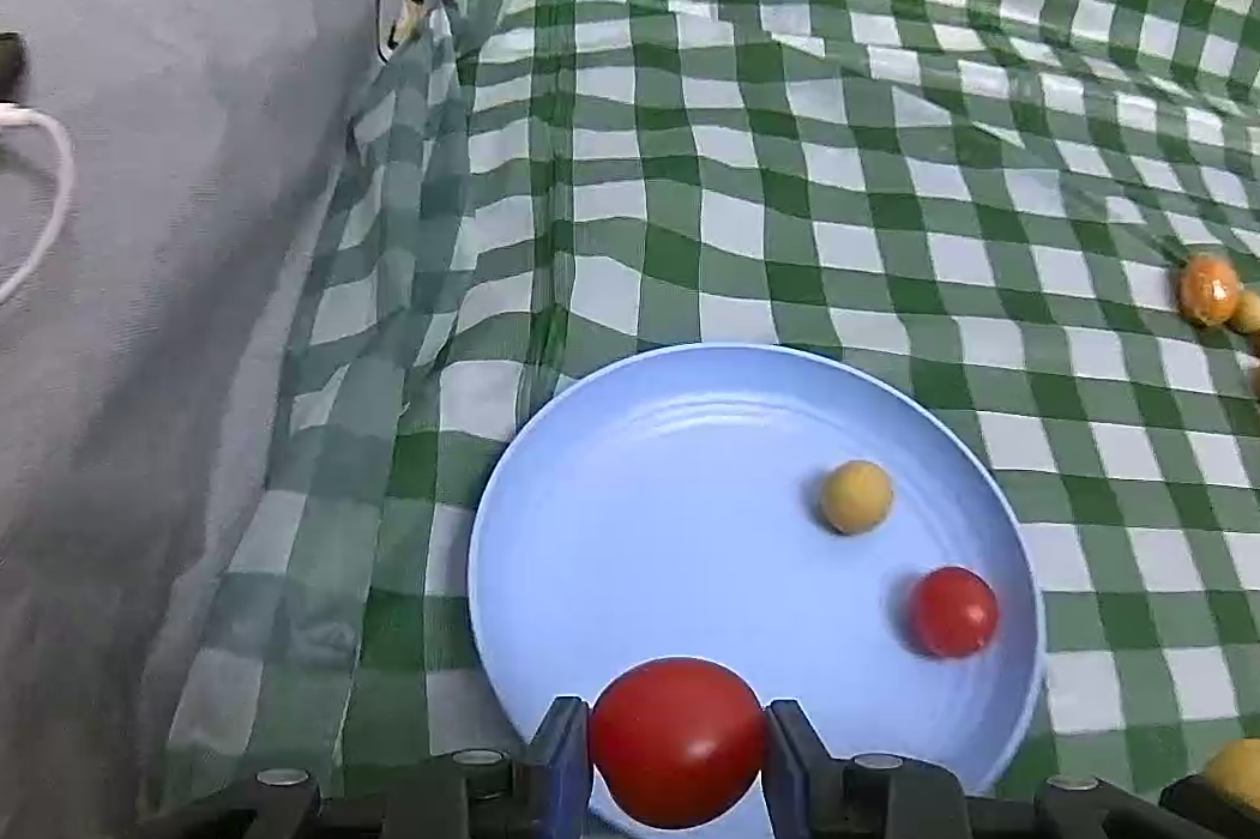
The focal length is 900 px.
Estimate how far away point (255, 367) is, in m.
0.324
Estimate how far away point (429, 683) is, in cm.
27.9
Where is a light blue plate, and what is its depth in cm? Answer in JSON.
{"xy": [634, 520], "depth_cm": 31.8}
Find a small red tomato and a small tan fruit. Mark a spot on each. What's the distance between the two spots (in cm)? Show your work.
Small red tomato: at (952, 610), depth ≈ 29.9 cm
Small tan fruit: at (855, 498), depth ≈ 32.1 cm
Gap across the image ≈ 5.0 cm
Depth gap = 32.1 − 29.9 = 2.2 cm
Distance = √(gap across the image² + depth gap²) = √(5.0² + 2.2²) = 5.5 cm
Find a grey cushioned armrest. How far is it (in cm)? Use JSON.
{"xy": [47, 329], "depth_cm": 19.1}
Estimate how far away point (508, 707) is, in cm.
25.6
